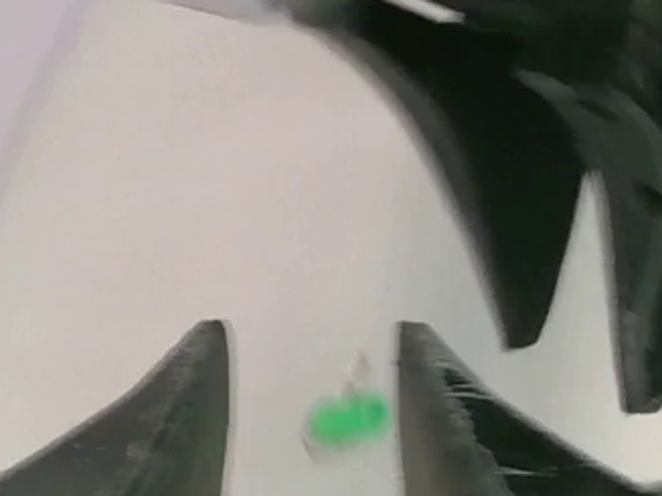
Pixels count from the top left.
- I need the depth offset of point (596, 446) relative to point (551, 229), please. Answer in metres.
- Around 0.192 meters deeper.
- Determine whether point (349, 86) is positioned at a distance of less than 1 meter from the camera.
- Yes.
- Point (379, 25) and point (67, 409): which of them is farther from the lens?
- Point (67, 409) is deeper.
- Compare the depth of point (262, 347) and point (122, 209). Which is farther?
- Probably point (122, 209).
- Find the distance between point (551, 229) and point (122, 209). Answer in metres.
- Around 0.540 meters, point to point.
